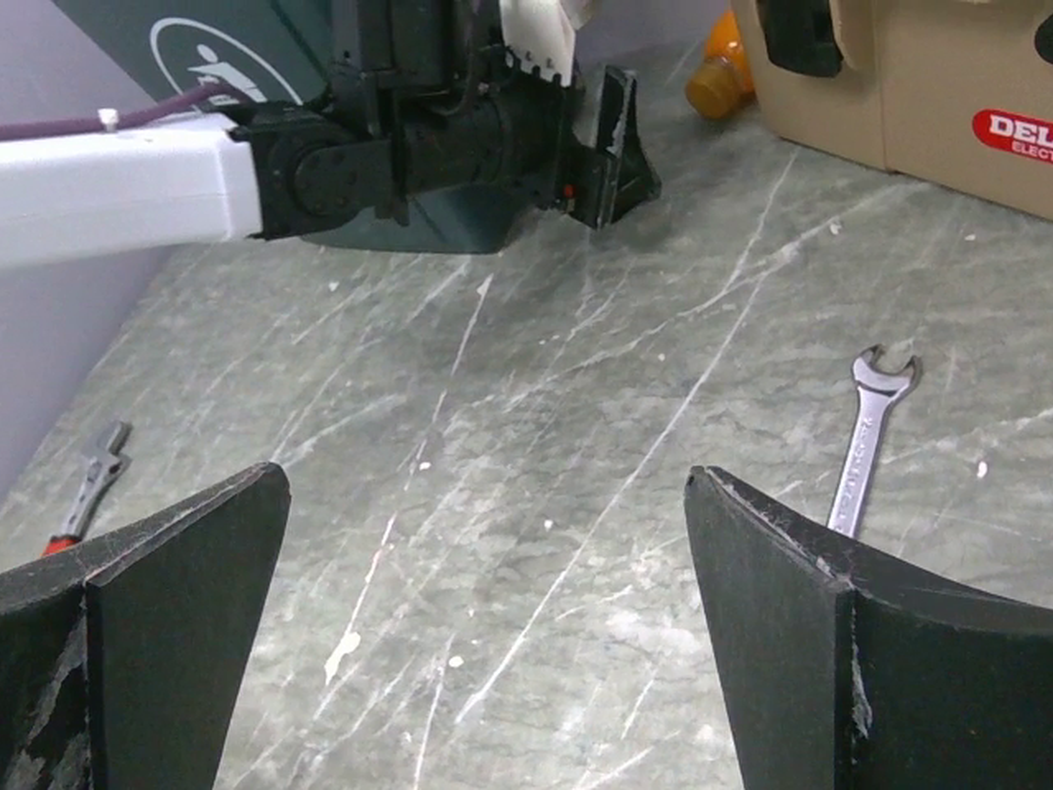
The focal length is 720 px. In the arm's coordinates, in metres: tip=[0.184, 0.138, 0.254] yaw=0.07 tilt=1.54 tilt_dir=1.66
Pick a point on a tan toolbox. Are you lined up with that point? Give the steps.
Tan toolbox: pixel (1020, 99)
Where the gripper would land if lowered vertically: (742, 734)
Error right in the image ≈ 0.202 m
Error up in the image ≈ 0.247 m
Image right, in the arm's axes = (cos(yaw), sin(yaw)) = (cos(0.07), sin(0.07)) = (0.998, 0.070)
Image up, in the arm's axes = (-sin(yaw), cos(yaw)) = (-0.070, 0.998)
Move = error right × image right + error up × image up = 0.202 × (0.998, 0.070) + 0.247 × (-0.070, 0.998) = (0.184, 0.261) m
Target = tip + move = (0.184, 0.138) + (0.184, 0.261) = (0.368, 0.399) m
Length of the move = √(0.184² + 0.261²) = 0.319 m
Lined up (within 0.02 m)? 0.319 ≥ 0.02, so no
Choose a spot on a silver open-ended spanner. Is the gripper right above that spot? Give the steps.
Silver open-ended spanner: pixel (886, 387)
Where the gripper would land if lowered vertically: (742, 734)
Error right in the image ≈ 0.109 m
Error up in the image ≈ 0.161 m
Image right, in the arm's axes = (cos(yaw), sin(yaw)) = (cos(0.07), sin(0.07)) = (0.998, 0.070)
Image up, in the arm's axes = (-sin(yaw), cos(yaw)) = (-0.070, 0.998)
Move = error right × image right + error up × image up = 0.109 × (0.998, 0.070) + 0.161 × (-0.070, 0.998) = (0.098, 0.168) m
Target = tip + move = (0.184, 0.138) + (0.098, 0.168) = (0.282, 0.306) m
Length of the move = √(0.098² + 0.168²) = 0.194 m
Lined up (within 0.02 m)? 0.194 ≥ 0.02, so no
